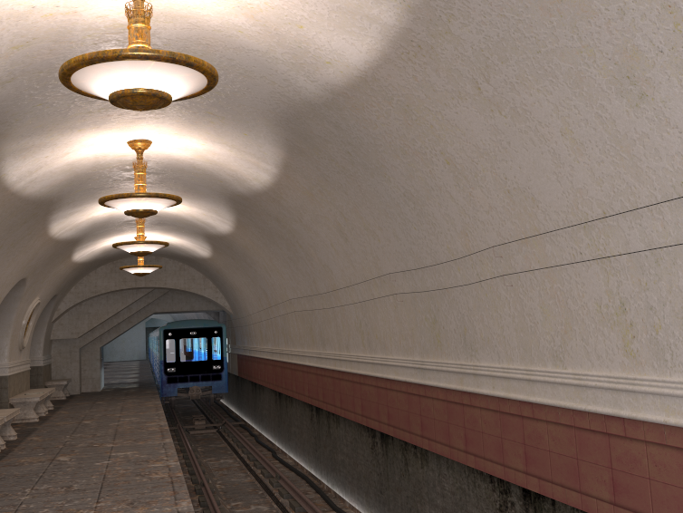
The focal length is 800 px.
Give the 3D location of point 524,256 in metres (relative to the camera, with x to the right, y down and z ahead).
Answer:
(1.34, -0.01, 5.93)

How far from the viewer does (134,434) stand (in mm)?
13572

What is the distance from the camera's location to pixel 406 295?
870 cm

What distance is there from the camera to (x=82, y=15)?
578 cm

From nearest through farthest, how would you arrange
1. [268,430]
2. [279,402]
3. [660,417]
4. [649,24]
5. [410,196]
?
1. [649,24]
2. [660,417]
3. [410,196]
4. [279,402]
5. [268,430]

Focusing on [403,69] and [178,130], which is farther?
[178,130]

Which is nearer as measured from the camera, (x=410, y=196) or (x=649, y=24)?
(x=649, y=24)

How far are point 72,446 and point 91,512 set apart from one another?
517 cm

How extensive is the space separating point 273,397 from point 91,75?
14873 millimetres

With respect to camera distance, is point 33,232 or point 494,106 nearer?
point 494,106

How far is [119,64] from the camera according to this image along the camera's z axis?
15.5 ft

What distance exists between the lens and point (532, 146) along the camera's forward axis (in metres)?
5.15

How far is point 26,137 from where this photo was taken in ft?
27.0

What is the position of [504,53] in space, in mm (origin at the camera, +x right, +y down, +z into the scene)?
(954, -1194, 4695)

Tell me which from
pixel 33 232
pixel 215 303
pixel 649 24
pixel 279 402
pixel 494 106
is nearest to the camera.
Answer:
pixel 649 24

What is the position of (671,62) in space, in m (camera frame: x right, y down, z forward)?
(1.54, -0.90, 3.75)

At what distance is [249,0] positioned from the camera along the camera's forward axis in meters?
5.58

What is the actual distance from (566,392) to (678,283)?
1546mm

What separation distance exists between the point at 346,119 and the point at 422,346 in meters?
2.72

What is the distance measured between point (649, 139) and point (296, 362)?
11693 mm

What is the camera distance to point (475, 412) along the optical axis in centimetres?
729

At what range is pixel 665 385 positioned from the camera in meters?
4.61

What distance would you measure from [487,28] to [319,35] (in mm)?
1613
